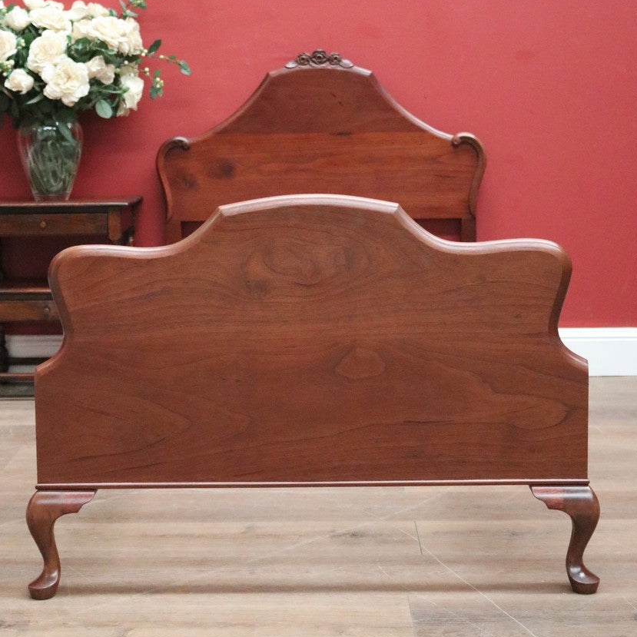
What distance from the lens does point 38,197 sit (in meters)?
3.18

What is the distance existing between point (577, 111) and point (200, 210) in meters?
1.39

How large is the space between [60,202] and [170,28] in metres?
0.76

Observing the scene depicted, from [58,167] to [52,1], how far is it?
567mm

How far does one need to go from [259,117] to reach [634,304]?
1537 millimetres

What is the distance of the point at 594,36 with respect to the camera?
334cm

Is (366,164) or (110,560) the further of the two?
(366,164)

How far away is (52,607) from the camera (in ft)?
5.70

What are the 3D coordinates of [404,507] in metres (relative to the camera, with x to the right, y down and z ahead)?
(0.20, 0.45, 2.25)

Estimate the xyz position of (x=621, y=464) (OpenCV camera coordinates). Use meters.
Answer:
(0.81, 0.39, 2.54)

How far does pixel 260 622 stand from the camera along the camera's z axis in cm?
168

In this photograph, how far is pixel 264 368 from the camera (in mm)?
1660

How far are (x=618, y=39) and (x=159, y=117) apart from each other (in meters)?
1.66

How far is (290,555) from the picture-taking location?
1968 mm

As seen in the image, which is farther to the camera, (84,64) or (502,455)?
(84,64)

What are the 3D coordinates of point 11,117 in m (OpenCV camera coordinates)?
(-1.03, -0.67, 3.16)

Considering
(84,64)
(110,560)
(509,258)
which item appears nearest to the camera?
(509,258)

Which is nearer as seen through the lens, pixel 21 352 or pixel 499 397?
pixel 499 397

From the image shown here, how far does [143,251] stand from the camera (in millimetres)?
1630

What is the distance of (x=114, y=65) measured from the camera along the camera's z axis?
3158 millimetres

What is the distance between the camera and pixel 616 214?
11.3ft

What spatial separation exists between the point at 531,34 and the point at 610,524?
1906mm

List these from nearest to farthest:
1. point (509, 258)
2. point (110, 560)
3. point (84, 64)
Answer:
point (509, 258) < point (110, 560) < point (84, 64)
